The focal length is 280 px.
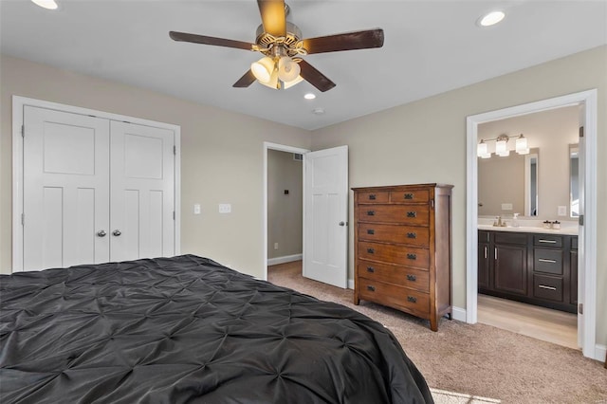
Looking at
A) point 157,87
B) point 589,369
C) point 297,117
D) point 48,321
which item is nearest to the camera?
point 48,321

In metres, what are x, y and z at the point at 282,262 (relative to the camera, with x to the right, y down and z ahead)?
(-0.45, 1.26, 5.92)

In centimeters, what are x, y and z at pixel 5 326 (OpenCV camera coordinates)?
(-104, 44, 99)

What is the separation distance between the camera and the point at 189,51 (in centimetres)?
230

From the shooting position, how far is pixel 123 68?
2.61m

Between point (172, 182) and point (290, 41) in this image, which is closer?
point (290, 41)

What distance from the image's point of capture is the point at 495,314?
3168mm

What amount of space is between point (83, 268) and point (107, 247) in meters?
1.13

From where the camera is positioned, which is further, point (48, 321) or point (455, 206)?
point (455, 206)

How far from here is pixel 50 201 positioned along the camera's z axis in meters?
2.57

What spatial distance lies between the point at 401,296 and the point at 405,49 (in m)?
2.34

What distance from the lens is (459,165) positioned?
3016 mm

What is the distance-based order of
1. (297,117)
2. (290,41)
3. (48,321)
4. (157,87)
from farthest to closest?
1. (297,117)
2. (157,87)
3. (290,41)
4. (48,321)

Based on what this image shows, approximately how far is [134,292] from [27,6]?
6.44 ft

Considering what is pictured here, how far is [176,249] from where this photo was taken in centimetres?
328

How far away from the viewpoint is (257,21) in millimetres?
1930

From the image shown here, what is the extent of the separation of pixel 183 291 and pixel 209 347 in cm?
65

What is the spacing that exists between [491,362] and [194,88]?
145 inches

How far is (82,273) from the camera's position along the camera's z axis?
1757 millimetres

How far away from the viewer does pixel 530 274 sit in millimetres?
3348

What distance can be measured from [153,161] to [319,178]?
2349 mm

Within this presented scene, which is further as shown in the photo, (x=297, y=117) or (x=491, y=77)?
(x=297, y=117)

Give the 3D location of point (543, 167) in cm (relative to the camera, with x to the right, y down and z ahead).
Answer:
(320, -46, 376)
